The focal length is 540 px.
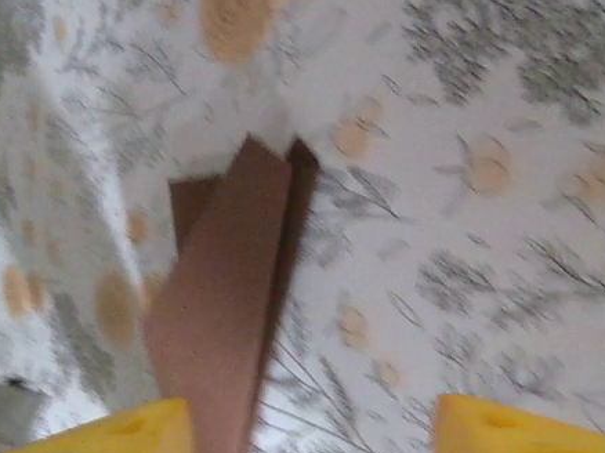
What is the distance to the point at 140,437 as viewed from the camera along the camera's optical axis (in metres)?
0.076

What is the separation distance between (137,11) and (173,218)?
0.330ft

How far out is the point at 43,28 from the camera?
322 millimetres

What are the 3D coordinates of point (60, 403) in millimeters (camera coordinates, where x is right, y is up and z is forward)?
(-158, -115, 351)

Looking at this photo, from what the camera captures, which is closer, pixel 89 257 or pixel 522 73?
pixel 522 73

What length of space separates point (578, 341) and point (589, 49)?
71 mm

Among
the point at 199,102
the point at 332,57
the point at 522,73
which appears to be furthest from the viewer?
the point at 199,102

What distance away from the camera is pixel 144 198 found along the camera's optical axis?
0.855ft

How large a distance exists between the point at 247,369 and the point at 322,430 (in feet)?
0.119

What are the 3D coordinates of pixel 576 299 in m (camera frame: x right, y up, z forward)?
(0.067, -0.018, 0.132)

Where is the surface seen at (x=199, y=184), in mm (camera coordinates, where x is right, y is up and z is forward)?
(-43, 18, 226)

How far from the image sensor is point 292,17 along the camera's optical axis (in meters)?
0.187

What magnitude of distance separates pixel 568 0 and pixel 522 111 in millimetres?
28

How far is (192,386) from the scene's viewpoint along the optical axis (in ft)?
0.723

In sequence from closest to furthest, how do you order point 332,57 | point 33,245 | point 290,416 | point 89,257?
point 332,57
point 290,416
point 89,257
point 33,245

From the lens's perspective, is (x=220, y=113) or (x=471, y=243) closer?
(x=471, y=243)

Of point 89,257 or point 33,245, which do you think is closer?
point 89,257

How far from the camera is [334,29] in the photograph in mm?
175

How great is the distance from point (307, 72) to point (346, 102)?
0.067ft

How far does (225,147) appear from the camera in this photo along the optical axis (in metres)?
0.217

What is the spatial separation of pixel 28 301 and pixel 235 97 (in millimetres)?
251

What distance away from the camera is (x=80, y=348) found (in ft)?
1.056

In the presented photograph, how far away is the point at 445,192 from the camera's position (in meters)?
0.153
